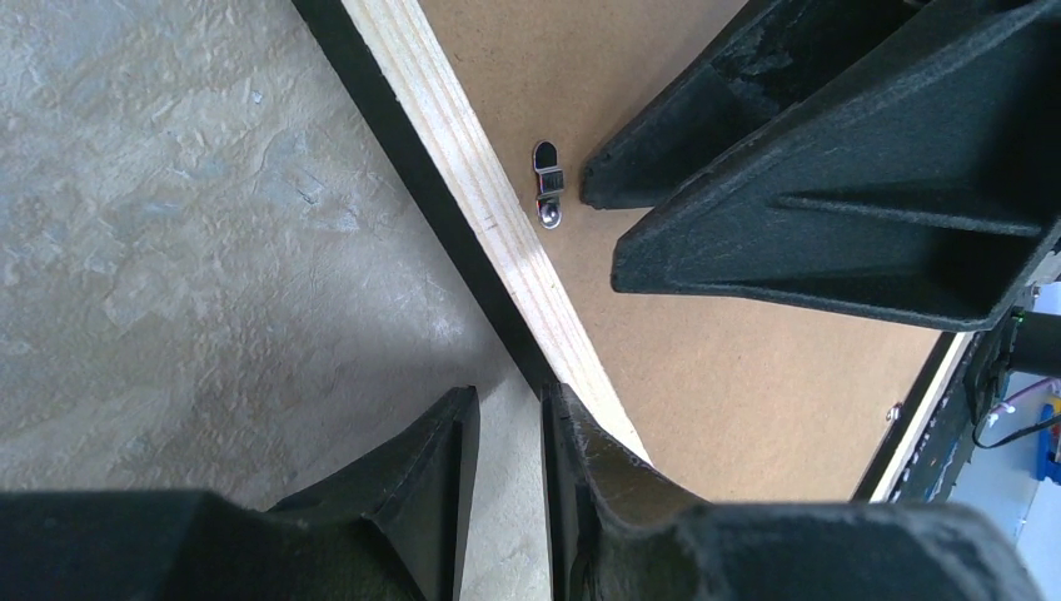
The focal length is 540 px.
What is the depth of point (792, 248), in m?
0.117
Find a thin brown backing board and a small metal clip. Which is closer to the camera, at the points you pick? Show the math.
Thin brown backing board: pixel (761, 385), depth ≈ 24.1 cm
Small metal clip: pixel (547, 157), depth ≈ 14.4 cm
Comparison: 14.4 < 24.1
Closer: small metal clip
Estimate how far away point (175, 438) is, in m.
0.109
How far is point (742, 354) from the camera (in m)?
0.226
